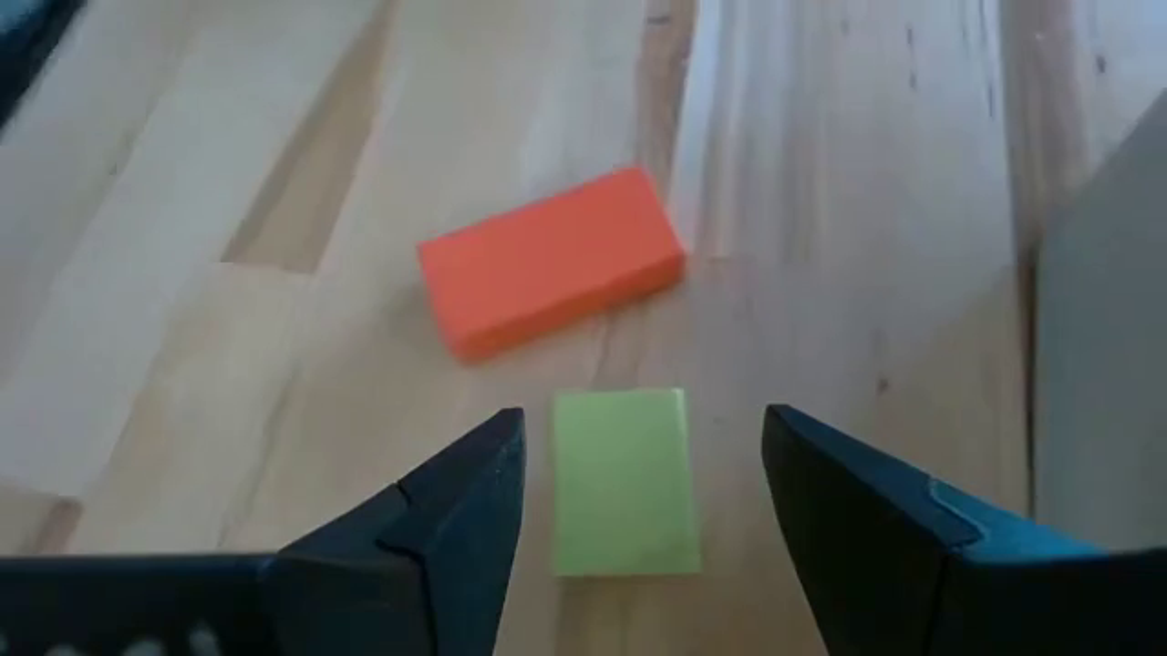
Q: What width must the gripper clear to close on the orange-red bar at column 553, row 263? Use centimeters. Roughly is fine.
A: 3
Q: Please determine how far apart the orange-red bar at column 553, row 263 and the yellow-green block at column 626, row 481 are. Use centimeters. Roughly is fine.
A: 5
Q: Between the yellow-green block at column 626, row 481 and the orange-red bar at column 553, row 263, what's closest to the camera?
A: yellow-green block
